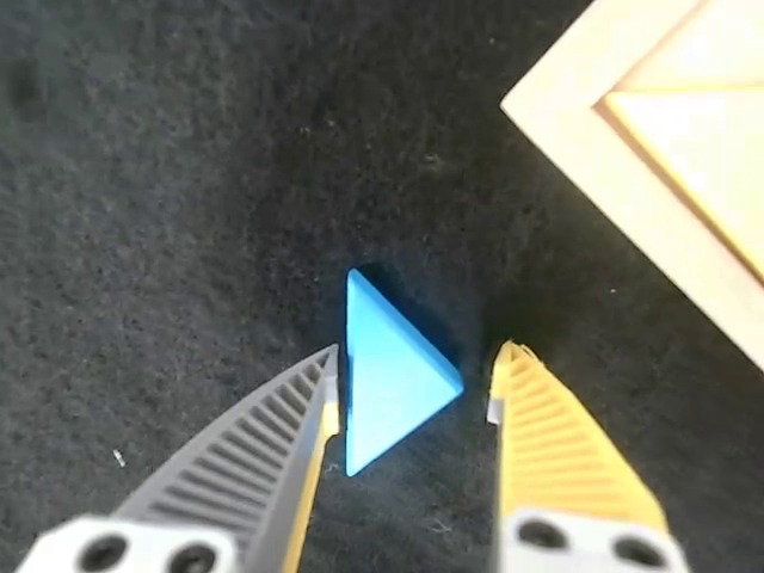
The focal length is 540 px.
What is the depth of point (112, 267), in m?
0.11
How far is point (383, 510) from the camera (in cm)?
13.4
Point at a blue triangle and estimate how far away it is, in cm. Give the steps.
Position in the image: (387, 376)
Endpoints: (344, 372), (460, 372)
Size in the image = 460 - 344 = 116 px
True size ~ 2.5 cm
Distance = focal length * true size / size in the image = 540 * 2.5 / 116 = 11.6 cm
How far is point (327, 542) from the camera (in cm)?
13.9
